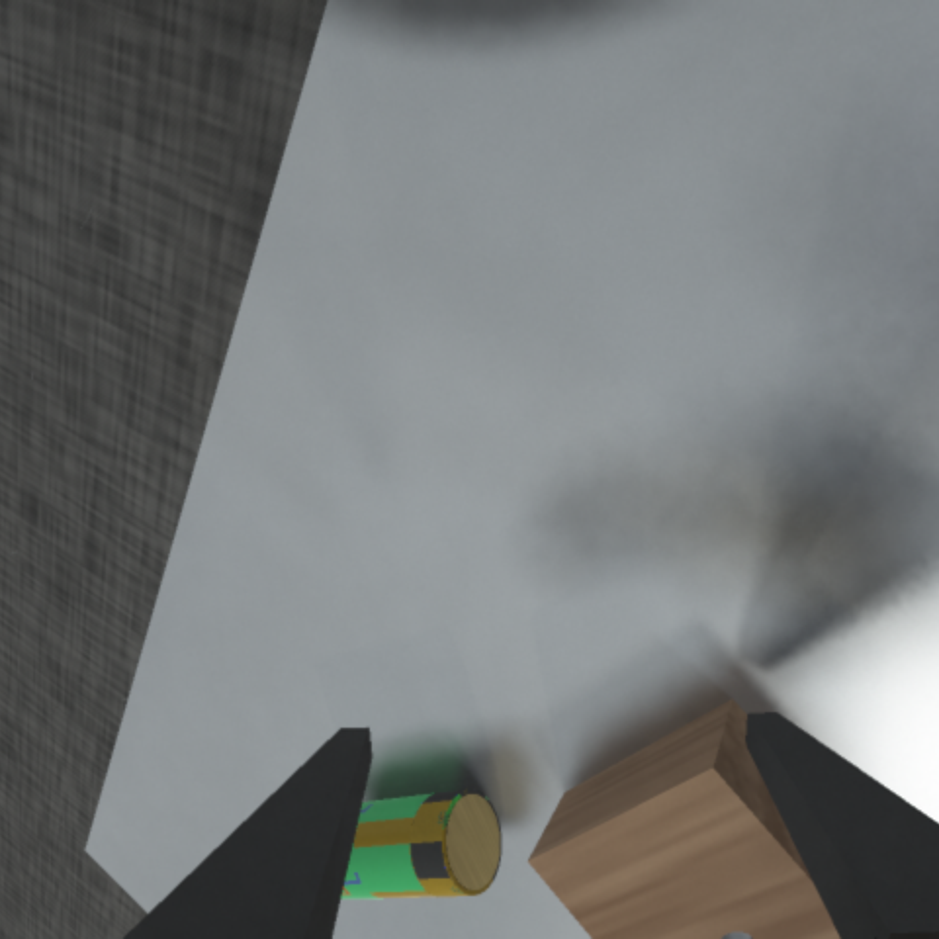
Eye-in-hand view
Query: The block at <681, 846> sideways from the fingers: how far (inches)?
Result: right 1
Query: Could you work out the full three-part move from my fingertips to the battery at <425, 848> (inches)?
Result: left 1, down 2, forward 1
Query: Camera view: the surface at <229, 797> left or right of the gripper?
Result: left
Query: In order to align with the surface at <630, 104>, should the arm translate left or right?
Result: right
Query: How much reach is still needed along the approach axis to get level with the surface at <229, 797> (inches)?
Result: 4
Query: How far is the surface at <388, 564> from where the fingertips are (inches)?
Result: 3
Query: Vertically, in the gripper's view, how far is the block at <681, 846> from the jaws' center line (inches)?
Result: down 1
